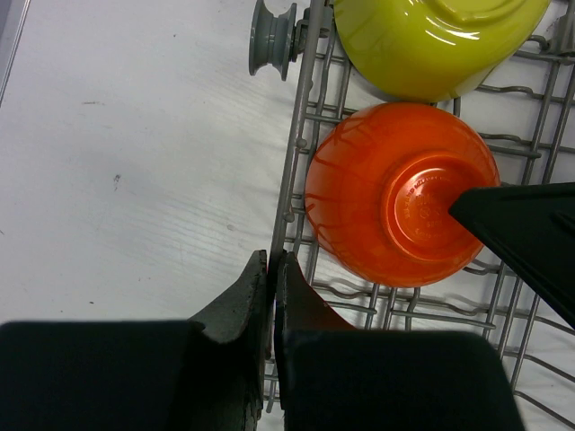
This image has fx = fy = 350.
Would the orange bowl at 388,174 mostly fit inside a crop of the image's right half? yes
If the robot was trying to centre the orange bowl at 388,174, did its aim overshoot to the left? yes
